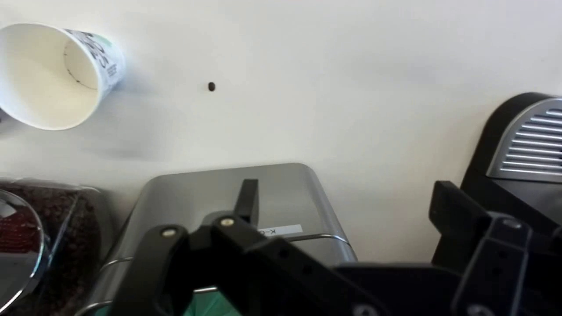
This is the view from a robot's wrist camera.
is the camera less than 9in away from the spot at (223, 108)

nope

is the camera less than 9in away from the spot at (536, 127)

nope

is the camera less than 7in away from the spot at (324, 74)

nope

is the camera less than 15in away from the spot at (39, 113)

yep

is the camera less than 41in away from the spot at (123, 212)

yep

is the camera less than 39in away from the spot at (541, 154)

yep

